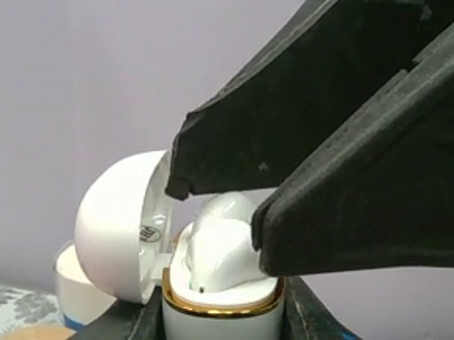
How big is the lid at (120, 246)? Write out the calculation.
Real size ≈ 2.5 cm
Edge pixels: (116, 297), (129, 157)
Size in the image = √((129 − 116)² + (297 − 157)²) = 141 px
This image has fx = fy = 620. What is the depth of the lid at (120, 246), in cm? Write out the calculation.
Depth = focal length × real size / size in the image = 620 × 2.5 / 141 = 11.0 cm
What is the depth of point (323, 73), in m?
0.135
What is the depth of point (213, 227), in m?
0.116
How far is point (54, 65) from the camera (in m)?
0.739
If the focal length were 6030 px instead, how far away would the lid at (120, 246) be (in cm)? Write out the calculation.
Depth = focal length × real size / size in the image = 6030 × 2.5 / 141 = 106.9 cm
